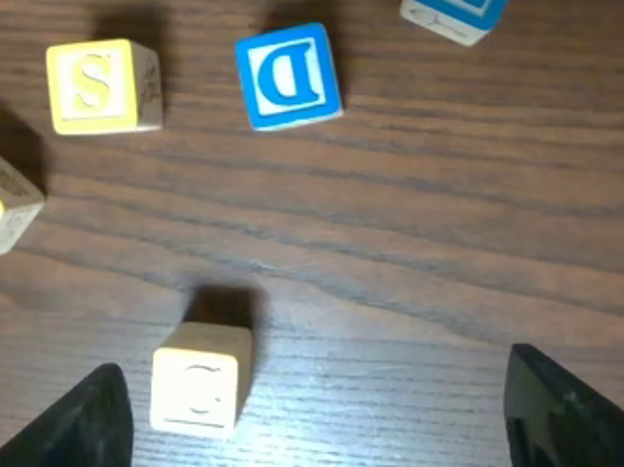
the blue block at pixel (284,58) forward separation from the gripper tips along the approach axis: 12.6 cm.
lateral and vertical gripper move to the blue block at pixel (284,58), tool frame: 0.6 cm to the left, 2.7 cm up.
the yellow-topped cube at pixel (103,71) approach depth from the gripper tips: 13.0 cm.
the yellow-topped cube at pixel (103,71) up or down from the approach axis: Up.
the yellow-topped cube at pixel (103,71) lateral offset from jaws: 6.8 cm to the left.
